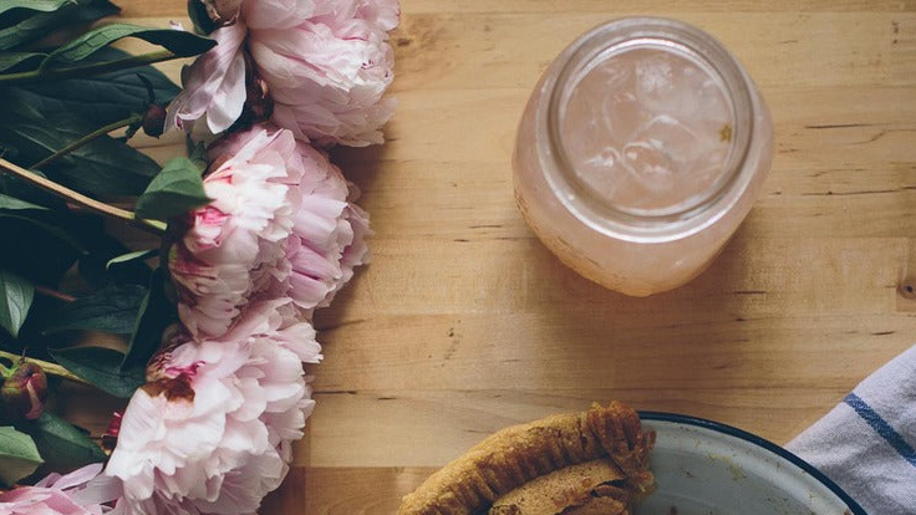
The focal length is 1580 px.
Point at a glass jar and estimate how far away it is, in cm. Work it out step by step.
Pixel: (641, 154)
Opposite edges: (596, 281), (688, 25)
Size in pixels = sqrt((688 - 596)^2 + (281 - 25)^2) = 272 px
Physical size ≈ 9.7 cm
Depth = focal length * physical size / size in pixels = 1580 * 9.7 / 272 = 56.3 cm
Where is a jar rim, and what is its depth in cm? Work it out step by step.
Pixel: (670, 42)
Opposite edges: (640, 18), (660, 231)
Size in pixels = sqrt((660 - 640)^2 + (231 - 18)^2) = 214 px
Physical size ≈ 7.6 cm
Depth = focal length * physical size / size in pixels = 1580 * 7.6 / 214 = 56.1 cm
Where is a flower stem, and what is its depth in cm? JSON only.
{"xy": [28, 174], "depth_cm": 54.9}
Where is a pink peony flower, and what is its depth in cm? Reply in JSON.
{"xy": [210, 439], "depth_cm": 52.7}
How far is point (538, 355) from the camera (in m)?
0.620
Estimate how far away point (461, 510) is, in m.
0.583
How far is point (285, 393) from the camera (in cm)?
55.1
